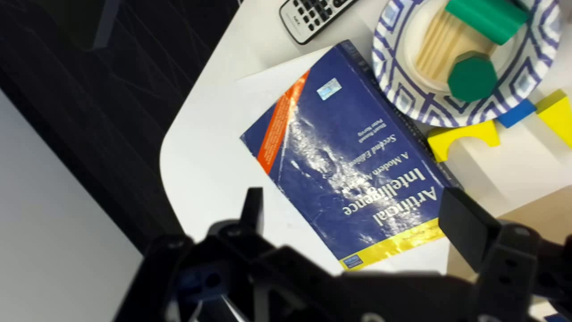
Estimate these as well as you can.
lens-to-spot at (44, 164) distance:
7.1ft
lens-to-green hexagonal block at (473, 79) distance:
0.9ft
lens-to-patterned bowl at (402, 100) distance:
1.1ft
lens-to-green cylinder at (489, 20) distance:
0.9ft
lens-to-spot at (21, 69) distance:
7.2ft
lens-to-spot at (45, 177) distance:
7.0ft
